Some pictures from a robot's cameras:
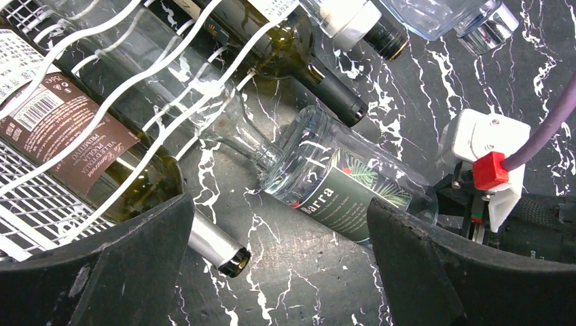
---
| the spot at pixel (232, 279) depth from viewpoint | 30 cm |
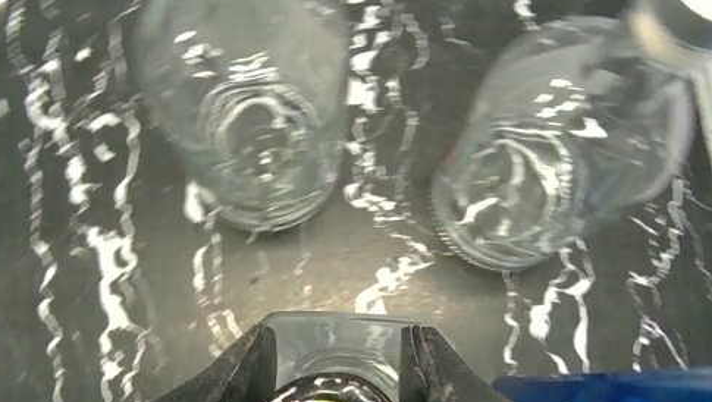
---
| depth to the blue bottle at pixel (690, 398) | 18 cm |
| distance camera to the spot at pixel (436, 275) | 39 cm |
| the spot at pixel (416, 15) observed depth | 44 cm |
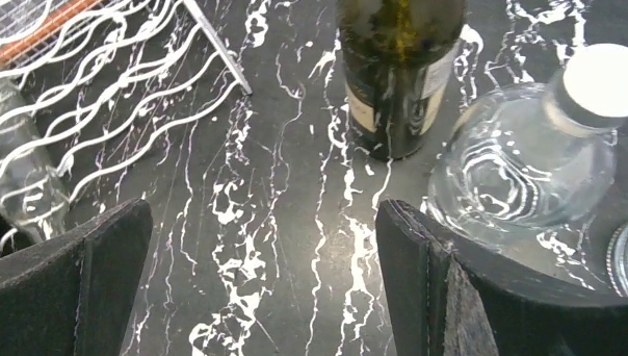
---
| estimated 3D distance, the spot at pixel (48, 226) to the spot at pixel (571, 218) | 42 cm |
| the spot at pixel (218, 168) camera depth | 44 cm |
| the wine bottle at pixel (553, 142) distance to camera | 22 cm |
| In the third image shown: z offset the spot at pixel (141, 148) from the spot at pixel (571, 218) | 20 cm |
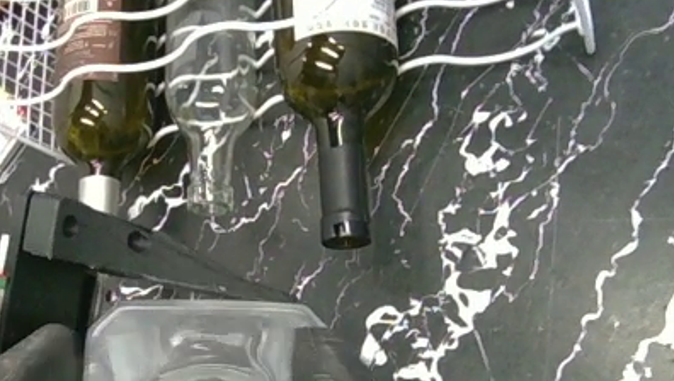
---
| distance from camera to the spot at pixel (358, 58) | 44 cm |
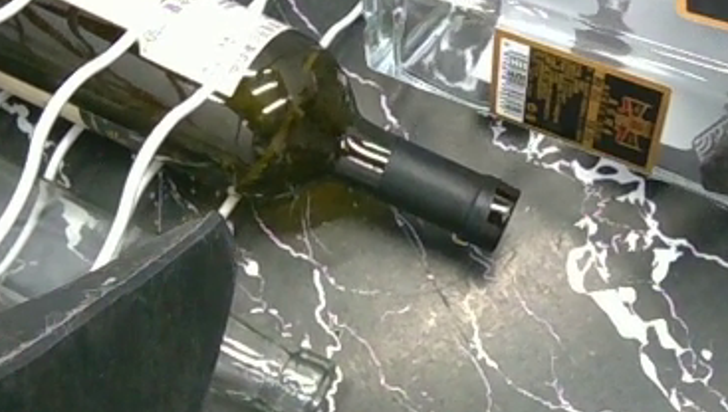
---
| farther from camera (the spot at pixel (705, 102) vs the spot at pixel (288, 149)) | the spot at pixel (288, 149) |
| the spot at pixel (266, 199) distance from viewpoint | 41 cm |
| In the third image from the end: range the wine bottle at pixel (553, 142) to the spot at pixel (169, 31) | 42 cm |
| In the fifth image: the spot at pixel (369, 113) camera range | 42 cm |
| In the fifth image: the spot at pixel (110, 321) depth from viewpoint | 11 cm |
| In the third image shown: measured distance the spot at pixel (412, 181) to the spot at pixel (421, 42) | 19 cm |
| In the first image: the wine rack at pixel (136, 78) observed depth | 19 cm |
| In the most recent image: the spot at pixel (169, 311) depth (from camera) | 13 cm |
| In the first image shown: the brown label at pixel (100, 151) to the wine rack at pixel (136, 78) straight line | 6 cm |
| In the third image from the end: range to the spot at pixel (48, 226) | 41 cm |
